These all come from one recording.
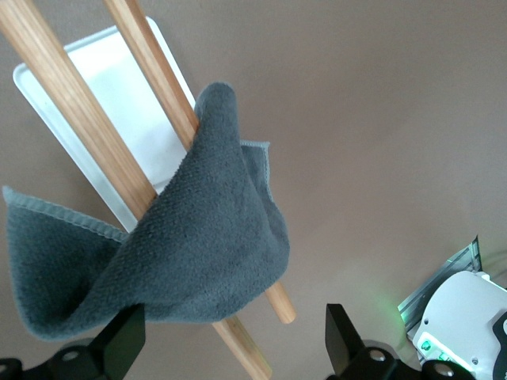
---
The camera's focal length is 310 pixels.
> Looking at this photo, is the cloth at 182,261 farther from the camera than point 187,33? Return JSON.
{"answer": false}
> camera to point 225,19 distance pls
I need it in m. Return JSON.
{"answer_m": 0.26}
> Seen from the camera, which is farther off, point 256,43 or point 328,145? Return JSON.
{"answer": "point 328,145"}
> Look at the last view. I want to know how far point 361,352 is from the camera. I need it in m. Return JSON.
{"answer_m": 0.11}
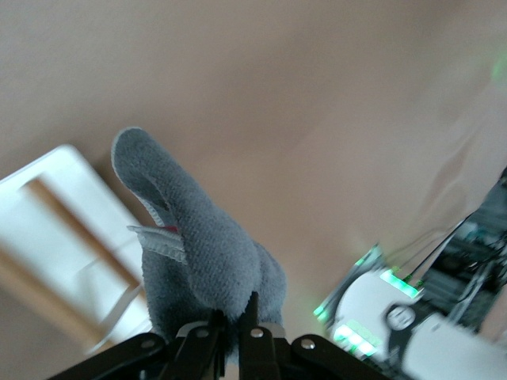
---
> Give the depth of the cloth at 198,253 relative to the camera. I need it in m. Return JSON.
{"answer_m": 0.14}
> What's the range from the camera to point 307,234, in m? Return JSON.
{"answer_m": 0.52}
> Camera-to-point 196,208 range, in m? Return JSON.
{"answer_m": 0.14}
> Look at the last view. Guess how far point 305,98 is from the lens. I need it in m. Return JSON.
{"answer_m": 0.45}
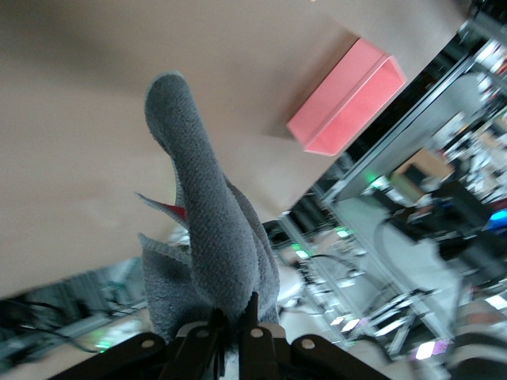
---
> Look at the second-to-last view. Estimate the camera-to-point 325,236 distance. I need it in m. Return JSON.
{"answer_m": 0.55}
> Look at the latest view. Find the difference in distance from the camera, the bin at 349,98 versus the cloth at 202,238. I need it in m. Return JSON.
{"answer_m": 0.69}
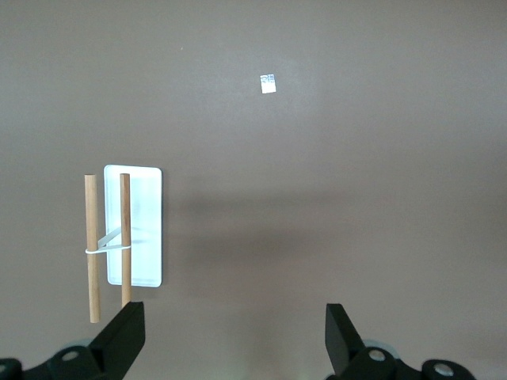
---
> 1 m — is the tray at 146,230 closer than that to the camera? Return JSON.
{"answer": true}
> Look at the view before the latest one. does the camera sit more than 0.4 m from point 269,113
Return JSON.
{"answer": true}
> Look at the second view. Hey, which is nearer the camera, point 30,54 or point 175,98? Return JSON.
{"answer": "point 30,54"}
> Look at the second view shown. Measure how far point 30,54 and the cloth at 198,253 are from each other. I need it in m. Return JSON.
{"answer_m": 0.26}
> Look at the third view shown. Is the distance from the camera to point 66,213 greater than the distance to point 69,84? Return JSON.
{"answer": true}
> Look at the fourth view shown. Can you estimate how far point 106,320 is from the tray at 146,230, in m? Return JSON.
{"answer_m": 0.23}
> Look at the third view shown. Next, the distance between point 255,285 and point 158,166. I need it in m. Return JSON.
{"answer_m": 0.63}
